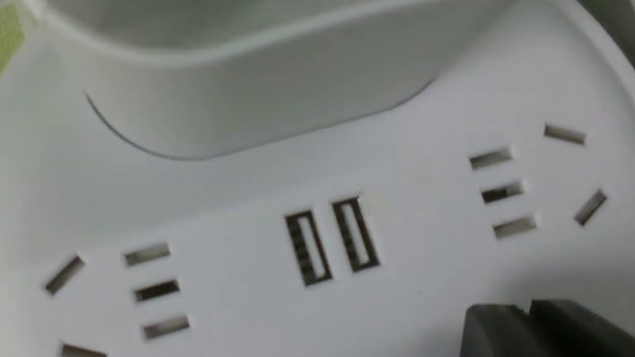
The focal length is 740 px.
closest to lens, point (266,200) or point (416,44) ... point (416,44)
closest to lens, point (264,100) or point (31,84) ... point (264,100)
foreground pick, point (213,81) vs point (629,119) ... point (213,81)
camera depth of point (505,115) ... 136 mm
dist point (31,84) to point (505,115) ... 84 mm
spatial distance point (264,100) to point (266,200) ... 33 mm
